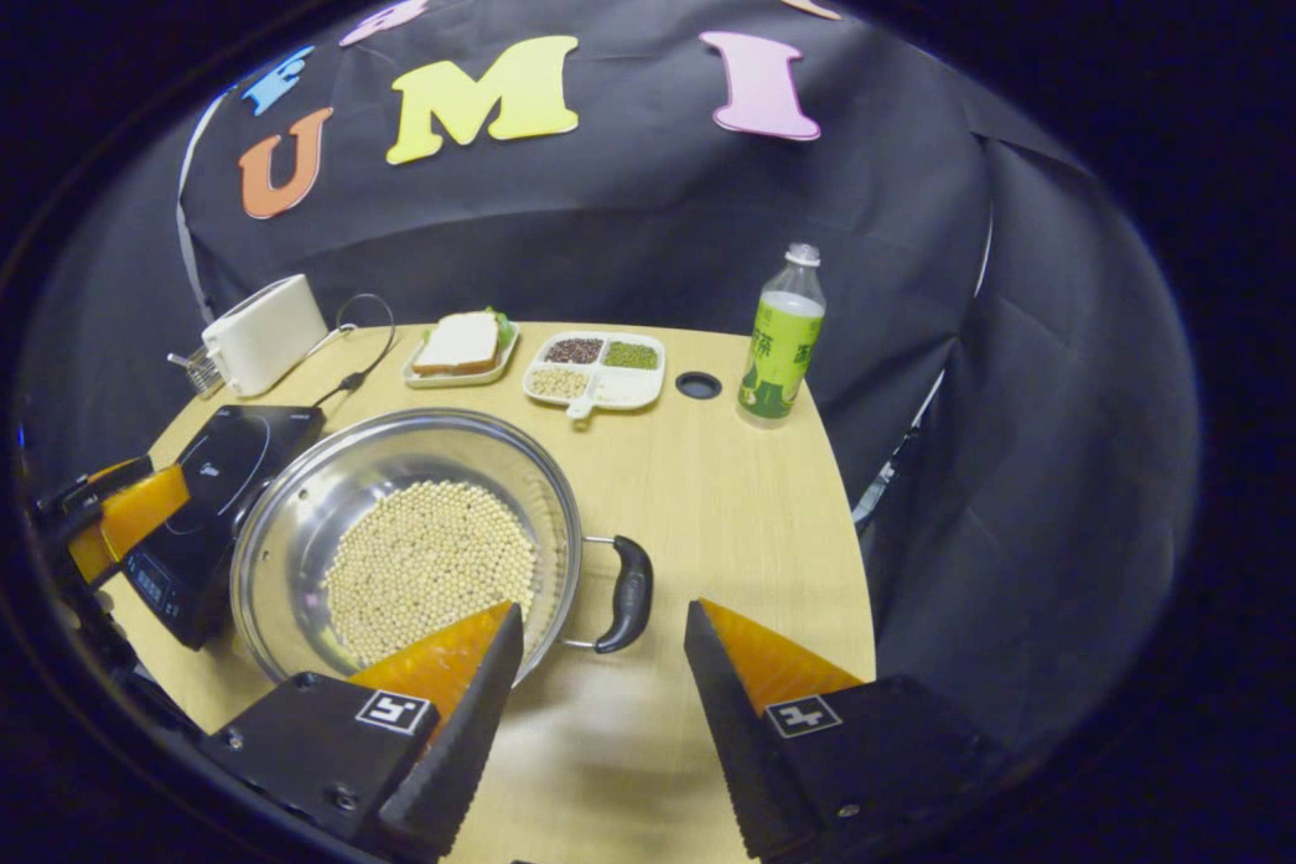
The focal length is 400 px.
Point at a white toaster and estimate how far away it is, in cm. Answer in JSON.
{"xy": [285, 314], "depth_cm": 49.2}
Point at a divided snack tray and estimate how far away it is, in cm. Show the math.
Location: (621, 388)
Opposite edges: (524, 375), (664, 375)
Apparent size = 664 − 524 = 140 px
Real size ≈ 17.0 cm
Depth = focal length × real size ÷ apparent size = 400 × 17.0 ÷ 140 = 48.6 cm
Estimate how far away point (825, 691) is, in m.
0.07
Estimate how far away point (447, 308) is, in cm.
69.2
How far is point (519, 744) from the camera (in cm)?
18.7
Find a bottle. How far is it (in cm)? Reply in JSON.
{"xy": [792, 305], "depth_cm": 30.0}
